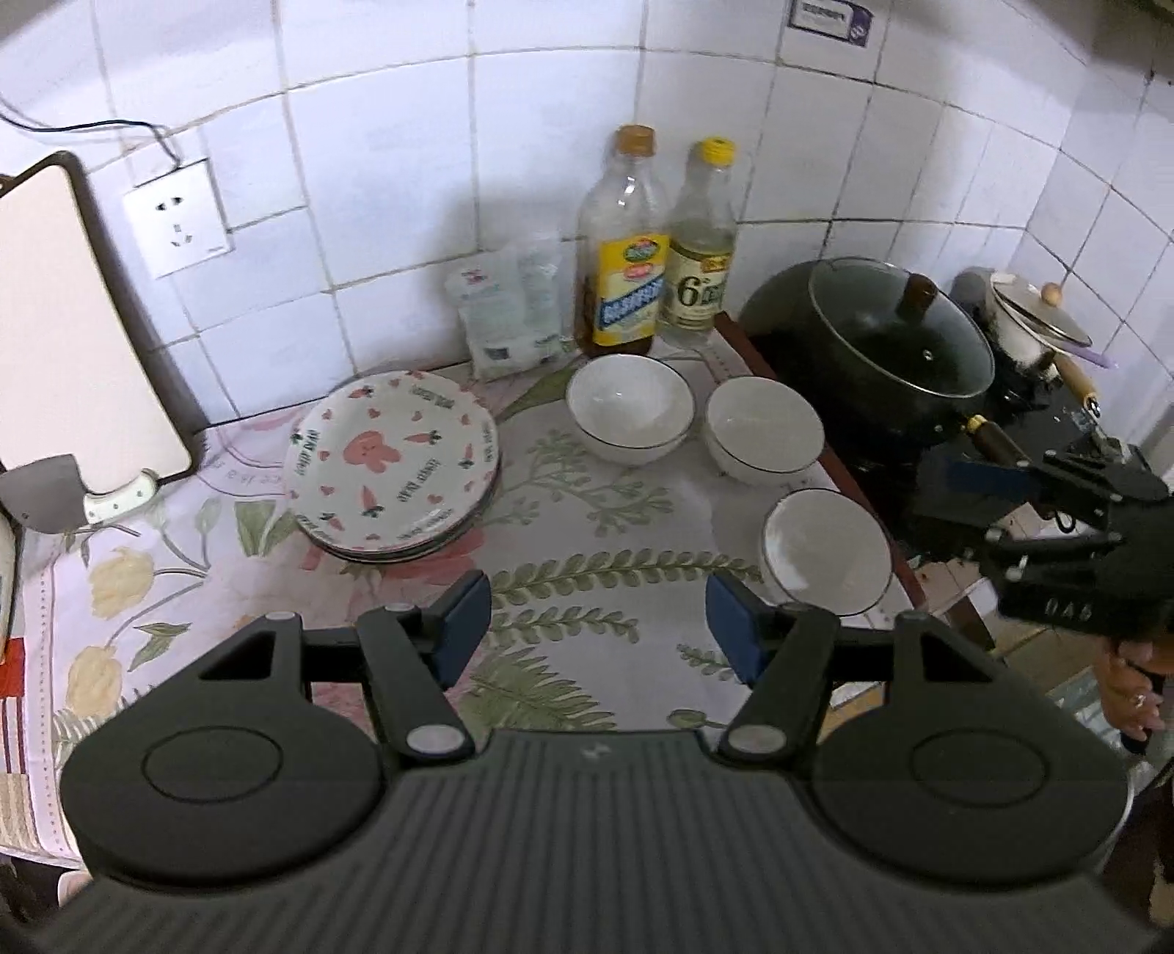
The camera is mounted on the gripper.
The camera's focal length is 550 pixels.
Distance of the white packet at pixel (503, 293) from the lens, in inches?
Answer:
19.9 inches
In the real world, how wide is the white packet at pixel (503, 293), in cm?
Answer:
9.7 centimeters
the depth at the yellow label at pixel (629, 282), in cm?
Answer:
51.7 centimeters
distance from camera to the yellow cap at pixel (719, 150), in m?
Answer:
0.449 meters
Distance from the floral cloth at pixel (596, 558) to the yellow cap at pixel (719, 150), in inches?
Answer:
15.2 inches
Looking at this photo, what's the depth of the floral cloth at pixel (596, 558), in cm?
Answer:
45.7 centimeters
